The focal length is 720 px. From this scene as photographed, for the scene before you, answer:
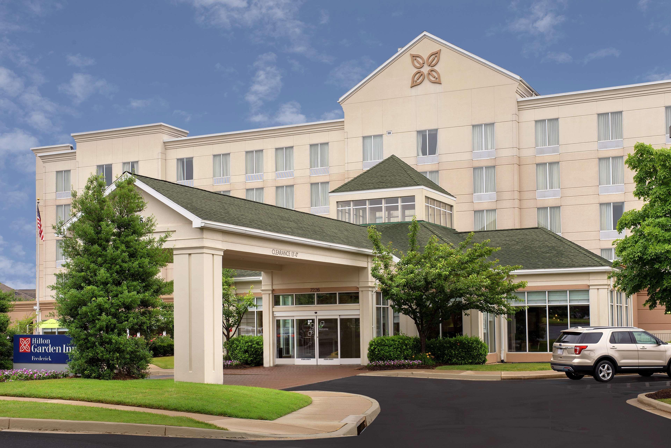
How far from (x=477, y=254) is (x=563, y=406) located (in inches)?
502

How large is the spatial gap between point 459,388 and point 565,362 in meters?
3.86

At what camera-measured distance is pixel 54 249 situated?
66938 mm

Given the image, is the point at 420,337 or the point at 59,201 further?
the point at 59,201

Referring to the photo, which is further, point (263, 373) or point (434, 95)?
point (434, 95)

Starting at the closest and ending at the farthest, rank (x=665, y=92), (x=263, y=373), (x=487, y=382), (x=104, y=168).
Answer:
1. (x=487, y=382)
2. (x=263, y=373)
3. (x=665, y=92)
4. (x=104, y=168)

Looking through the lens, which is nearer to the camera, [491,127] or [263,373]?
[263,373]

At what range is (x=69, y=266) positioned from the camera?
20516mm

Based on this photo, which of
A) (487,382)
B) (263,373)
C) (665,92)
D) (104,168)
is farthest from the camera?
(104,168)

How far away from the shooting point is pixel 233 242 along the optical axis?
22.5 meters

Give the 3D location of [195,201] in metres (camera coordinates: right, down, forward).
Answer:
(-4.38, -0.70, 22.64)

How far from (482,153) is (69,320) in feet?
126

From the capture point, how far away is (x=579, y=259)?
3378cm

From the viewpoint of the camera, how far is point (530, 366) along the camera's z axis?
29.5 meters

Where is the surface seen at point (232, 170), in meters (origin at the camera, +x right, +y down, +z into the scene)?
(-8.74, -4.55, 61.72)

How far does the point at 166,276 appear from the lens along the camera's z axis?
60.6 meters

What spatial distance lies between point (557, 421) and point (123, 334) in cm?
1164

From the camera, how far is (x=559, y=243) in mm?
36062

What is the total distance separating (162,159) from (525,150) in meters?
31.2

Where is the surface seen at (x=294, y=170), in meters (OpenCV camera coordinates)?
(-3.41, -4.38, 59.81)

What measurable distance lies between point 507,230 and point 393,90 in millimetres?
20086

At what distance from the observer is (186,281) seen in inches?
837

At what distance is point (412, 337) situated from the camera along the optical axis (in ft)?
101
